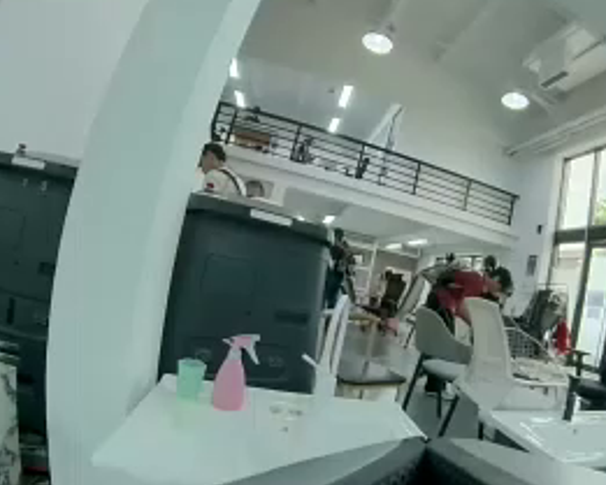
Query: Find the real distance, not the image one, between the surface at (528, 203) and the surface at (430, 321). Give it in m.
Result: About 6.50 m.
Query: how far is it the surface at (284, 349) to the surface at (261, 98)
Give it in m.
Result: About 6.50 m.
Query: Is the surface at (528, 203) nearer the camera than the surface at (284, 349), or is it the reverse?
Result: The surface at (284, 349).
Query: So how far away from us is the surface at (430, 321) in this picture? Give it in m.
Result: About 1.94 m.
Query: the depth at the surface at (437, 68)? Give it in m.
Result: About 6.58 m.
